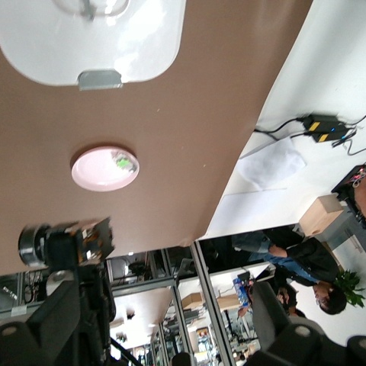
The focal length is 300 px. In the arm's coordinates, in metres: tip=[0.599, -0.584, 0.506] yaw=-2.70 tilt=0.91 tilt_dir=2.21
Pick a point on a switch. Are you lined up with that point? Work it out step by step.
Switch: at (94, 238)
Where the gripper would land if lowered vertically: (100, 7)
Offset right in the picture: about -0.059 m
Offset up in the picture: about -0.113 m
Picture right, in the arm's axes = (cos(yaw), sin(yaw)) = (cos(-2.70), sin(-2.70)) = (-0.904, -0.427)
Picture up, in the arm's axes = (-sin(yaw), cos(yaw)) = (0.427, -0.904)
Move = offset right * picture right + offset up * picture up = -0.059 * (-0.904, -0.427) + (-0.113) * (0.427, -0.904) = (0.005, 0.127) m
Goal = tip + move = (0.599, -0.584) + (0.005, 0.127) = (0.604, -0.457) m
Length of the move = sqrt(0.005^2 + 0.127^2) = 0.127 m
Lined up (within 0.02 m)? 0.127 >= 0.02, so no
